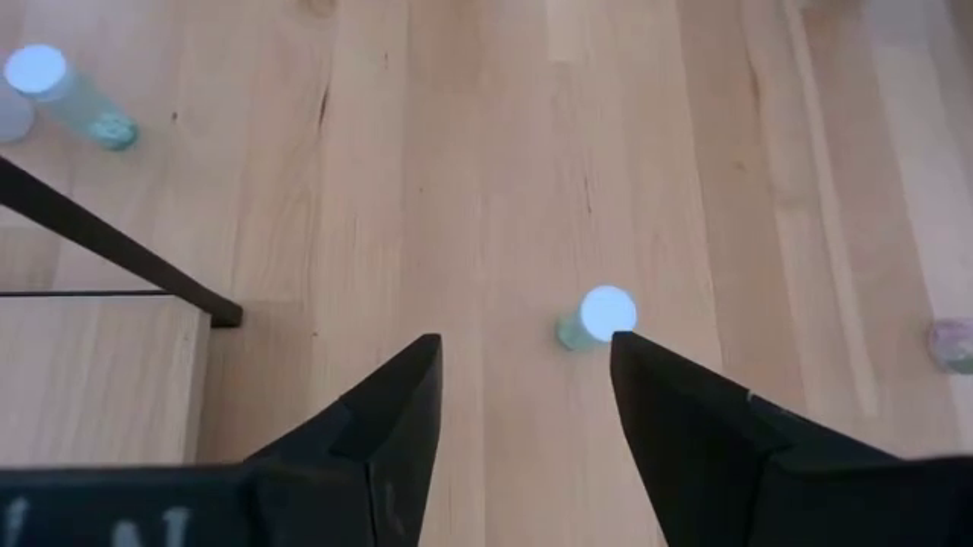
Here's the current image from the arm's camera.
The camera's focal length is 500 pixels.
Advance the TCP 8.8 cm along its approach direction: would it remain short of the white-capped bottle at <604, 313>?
Yep
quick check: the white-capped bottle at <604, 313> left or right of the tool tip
Right
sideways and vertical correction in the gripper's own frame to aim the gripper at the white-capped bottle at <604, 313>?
Right: 4.3 cm; down: 4.1 cm
